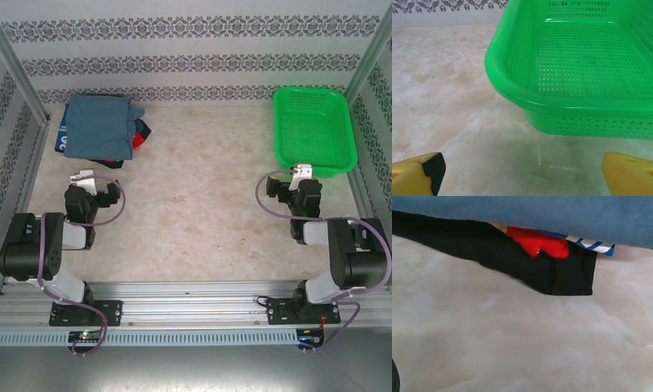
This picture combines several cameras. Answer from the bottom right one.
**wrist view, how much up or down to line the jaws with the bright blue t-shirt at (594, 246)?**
Up by 0.5 cm.

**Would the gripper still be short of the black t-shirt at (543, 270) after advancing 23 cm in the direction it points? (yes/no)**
No.

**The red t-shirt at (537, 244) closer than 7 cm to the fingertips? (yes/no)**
No.

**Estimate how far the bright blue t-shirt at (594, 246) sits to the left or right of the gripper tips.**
Right by 3.4 cm.

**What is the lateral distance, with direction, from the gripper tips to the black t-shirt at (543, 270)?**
Right by 0.2 cm.

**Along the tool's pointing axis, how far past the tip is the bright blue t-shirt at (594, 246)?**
10.1 cm.

